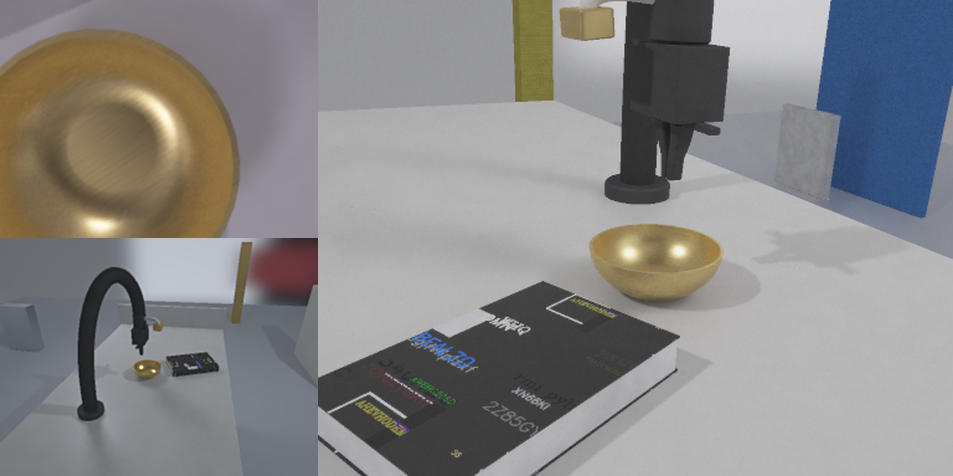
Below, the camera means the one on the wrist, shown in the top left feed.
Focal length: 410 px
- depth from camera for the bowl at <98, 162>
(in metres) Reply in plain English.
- Its depth is about 0.226 m.
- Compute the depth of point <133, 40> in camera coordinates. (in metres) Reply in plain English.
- That's 0.176 m.
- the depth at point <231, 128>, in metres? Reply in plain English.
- 0.182 m or so.
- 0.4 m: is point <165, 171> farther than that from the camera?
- Nope.
